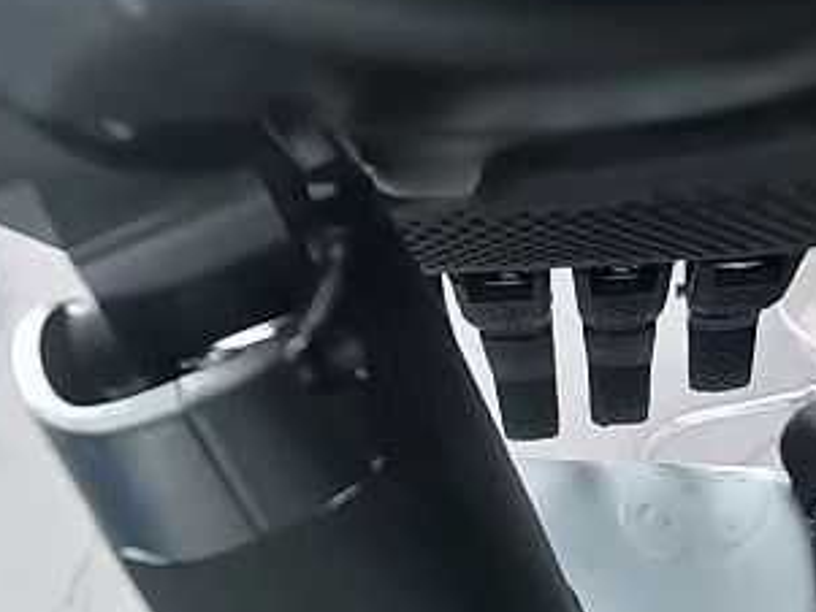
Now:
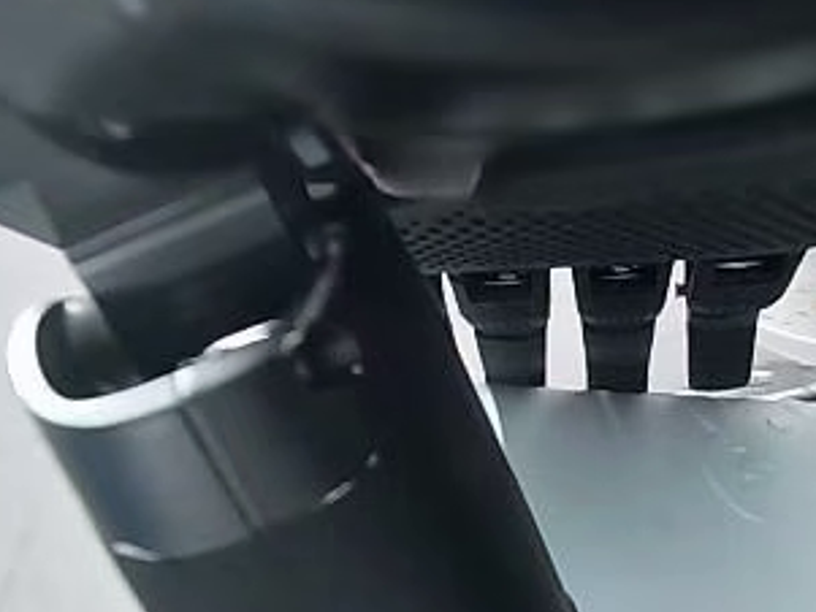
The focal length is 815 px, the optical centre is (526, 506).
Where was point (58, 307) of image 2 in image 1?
on the gripper
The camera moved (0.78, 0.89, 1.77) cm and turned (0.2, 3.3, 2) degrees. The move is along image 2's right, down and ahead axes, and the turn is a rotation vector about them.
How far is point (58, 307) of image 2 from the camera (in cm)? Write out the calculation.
Match in image 1: it moves with the camera, so can't triangulate
Depth ~ 5.8 cm
